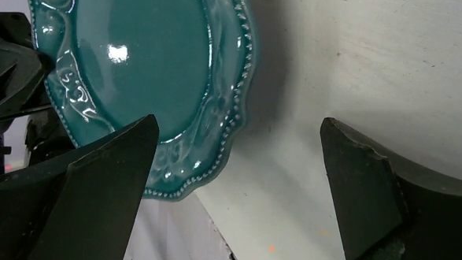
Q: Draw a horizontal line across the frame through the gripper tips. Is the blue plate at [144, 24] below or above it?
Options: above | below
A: above
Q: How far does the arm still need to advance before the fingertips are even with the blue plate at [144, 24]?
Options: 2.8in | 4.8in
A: 2.8in
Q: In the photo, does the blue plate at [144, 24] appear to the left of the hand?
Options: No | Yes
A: Yes
